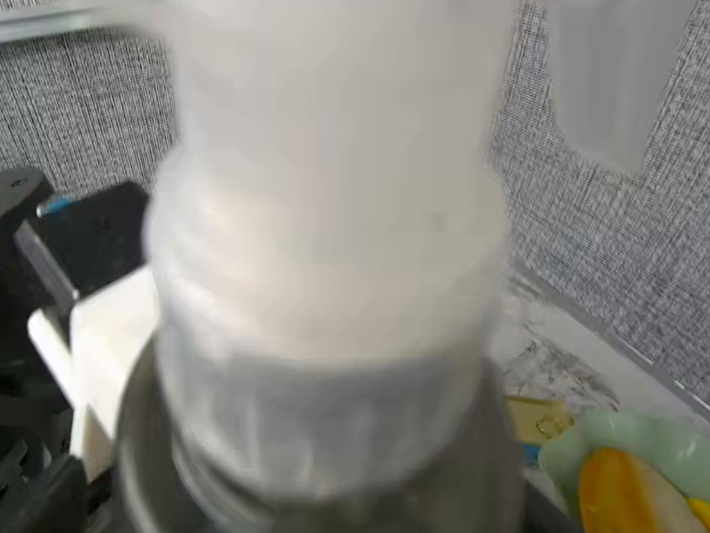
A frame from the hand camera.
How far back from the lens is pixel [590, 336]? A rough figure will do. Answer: 67 centimeters
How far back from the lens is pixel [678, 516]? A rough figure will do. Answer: 42 centimeters
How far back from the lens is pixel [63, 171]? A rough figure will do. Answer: 54 centimeters
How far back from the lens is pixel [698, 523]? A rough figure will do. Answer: 43 centimeters
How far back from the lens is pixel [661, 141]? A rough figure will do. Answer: 57 centimeters
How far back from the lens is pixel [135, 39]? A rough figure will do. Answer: 51 centimeters
